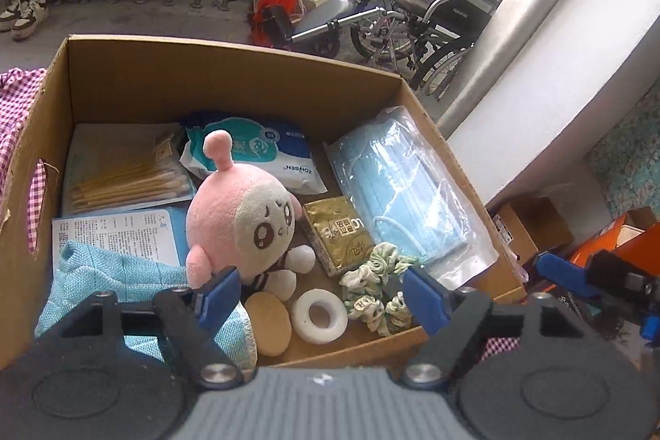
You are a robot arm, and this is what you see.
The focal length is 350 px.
Considering only the vertical axis of the image, is the gold packet down or up from the tan round puff? Answer: up
The face-mask pack is staying where it is; to get the pink plush toy there, must it go farther from the camera or closer to it? Answer: farther
With the face-mask pack as the reference, is the pink plush toy to its left or right in the image? Answer: left
In the photo, does the gold packet lie right or left of the cardboard box at pixel (235,83)? Answer: right
Is the teal cloth at pixel (100,279) a place that the green-white scrunchie reaches by moving closer to the camera or farther from the camera? Answer: closer
